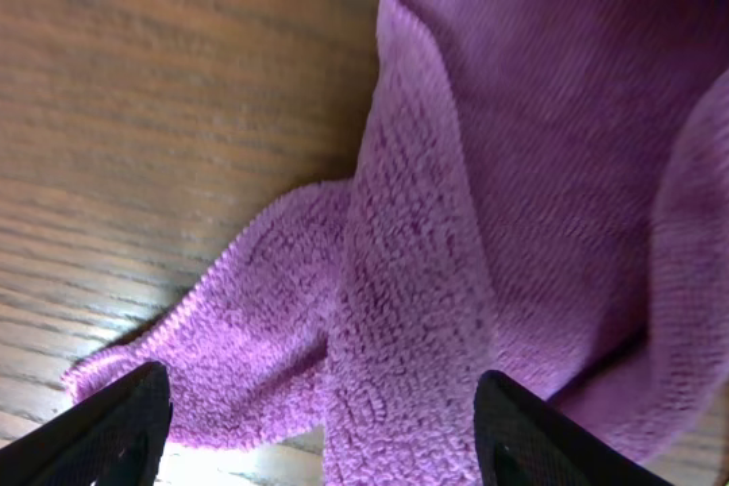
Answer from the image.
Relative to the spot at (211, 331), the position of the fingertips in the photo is lower.
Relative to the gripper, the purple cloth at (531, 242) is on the right.
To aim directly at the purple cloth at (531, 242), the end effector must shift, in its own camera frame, up.
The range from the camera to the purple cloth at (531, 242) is 140 mm.
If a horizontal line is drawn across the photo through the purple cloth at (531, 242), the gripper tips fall below it.
